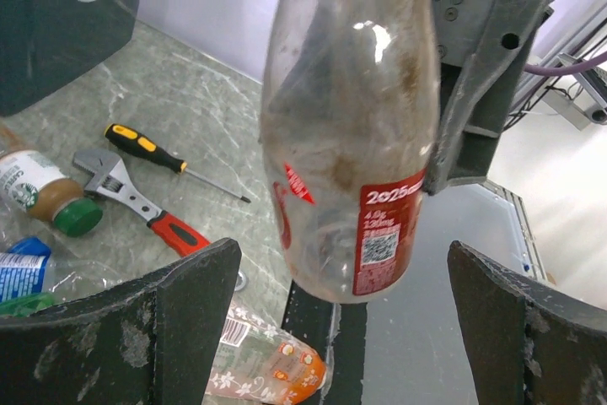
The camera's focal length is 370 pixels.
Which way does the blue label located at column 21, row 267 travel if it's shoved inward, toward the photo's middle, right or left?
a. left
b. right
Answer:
b.
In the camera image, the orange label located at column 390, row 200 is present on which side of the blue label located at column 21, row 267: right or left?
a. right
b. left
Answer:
a.
